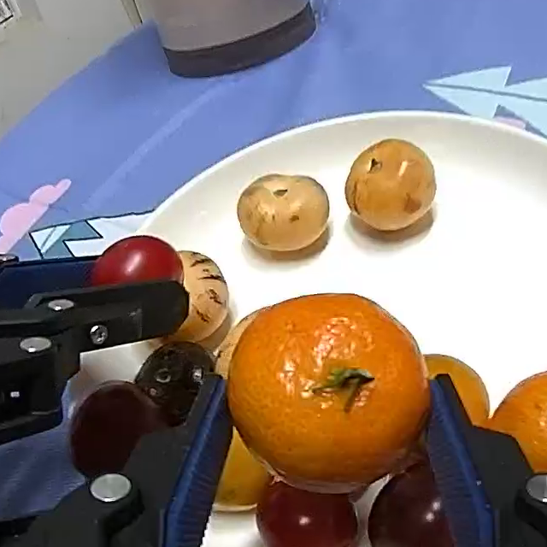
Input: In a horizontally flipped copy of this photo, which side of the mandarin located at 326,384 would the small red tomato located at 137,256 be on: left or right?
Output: Right
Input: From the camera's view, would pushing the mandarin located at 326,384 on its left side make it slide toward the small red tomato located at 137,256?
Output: No
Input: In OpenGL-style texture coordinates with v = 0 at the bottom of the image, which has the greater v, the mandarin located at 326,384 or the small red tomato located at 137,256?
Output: The small red tomato
